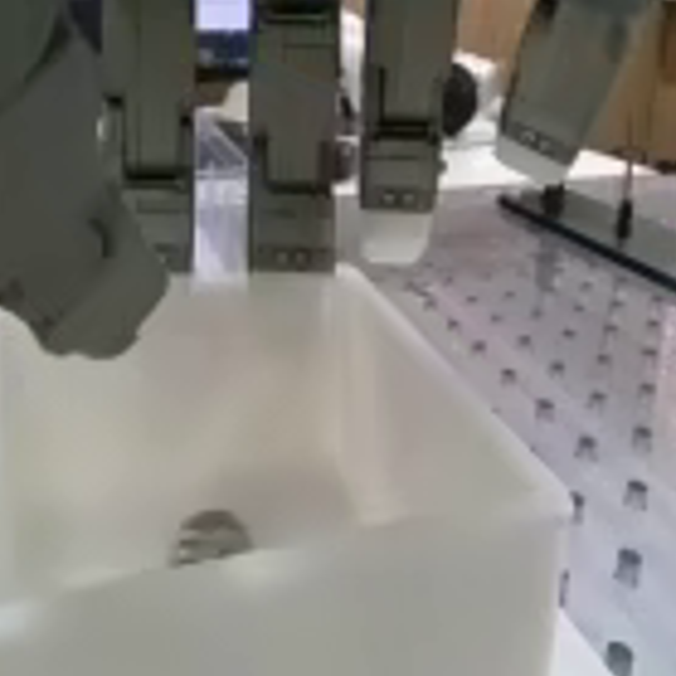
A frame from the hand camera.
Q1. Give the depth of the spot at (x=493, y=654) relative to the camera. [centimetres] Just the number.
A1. 11.7

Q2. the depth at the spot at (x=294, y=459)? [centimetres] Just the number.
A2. 20.7

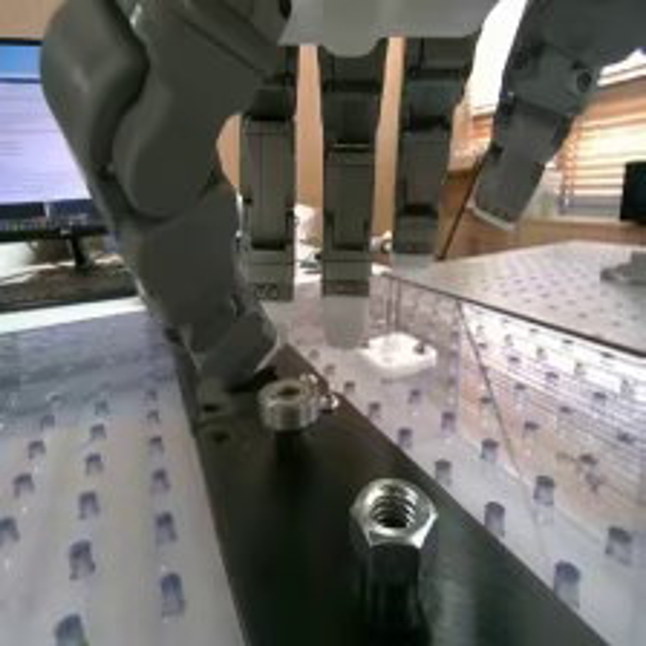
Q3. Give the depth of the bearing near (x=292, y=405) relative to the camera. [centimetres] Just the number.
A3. 14.4

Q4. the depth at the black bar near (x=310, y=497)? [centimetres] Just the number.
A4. 12.9

